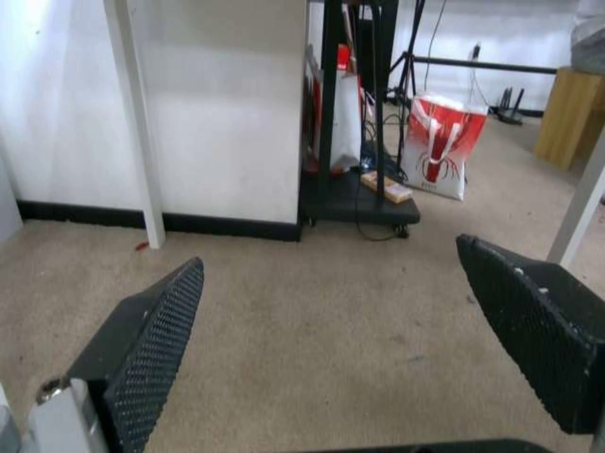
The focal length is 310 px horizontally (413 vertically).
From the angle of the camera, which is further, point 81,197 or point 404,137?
point 404,137

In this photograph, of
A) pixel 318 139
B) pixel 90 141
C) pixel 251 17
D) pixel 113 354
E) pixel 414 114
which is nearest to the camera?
pixel 113 354

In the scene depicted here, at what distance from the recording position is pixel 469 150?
121.2 cm

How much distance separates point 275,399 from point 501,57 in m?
2.950

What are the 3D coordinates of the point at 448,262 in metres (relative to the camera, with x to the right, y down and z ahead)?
(0.448, 0.068, 0.948)

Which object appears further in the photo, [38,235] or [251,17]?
[38,235]

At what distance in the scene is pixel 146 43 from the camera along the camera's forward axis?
774 millimetres

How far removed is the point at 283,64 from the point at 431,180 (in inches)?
31.35

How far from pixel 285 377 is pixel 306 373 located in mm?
44

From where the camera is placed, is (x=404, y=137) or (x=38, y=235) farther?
(x=404, y=137)

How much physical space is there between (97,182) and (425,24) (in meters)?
2.556

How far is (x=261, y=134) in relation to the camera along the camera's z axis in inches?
33.58

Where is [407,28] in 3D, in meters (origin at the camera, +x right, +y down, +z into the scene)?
(0.833, -1.231, 2.443)

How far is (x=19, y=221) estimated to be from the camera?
92.8 centimetres

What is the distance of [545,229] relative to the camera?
116.4 cm

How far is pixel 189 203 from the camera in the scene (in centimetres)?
93.8

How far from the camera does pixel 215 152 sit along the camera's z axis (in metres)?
0.876

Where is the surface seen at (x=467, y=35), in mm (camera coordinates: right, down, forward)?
(1353, -1227, 2514)

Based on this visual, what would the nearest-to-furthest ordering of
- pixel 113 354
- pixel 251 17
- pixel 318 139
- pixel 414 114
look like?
pixel 113 354 → pixel 251 17 → pixel 318 139 → pixel 414 114

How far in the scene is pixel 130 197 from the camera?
37.05 inches

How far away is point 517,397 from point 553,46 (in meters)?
2.867

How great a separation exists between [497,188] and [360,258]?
0.918m

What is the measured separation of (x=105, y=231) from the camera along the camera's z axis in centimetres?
94.5
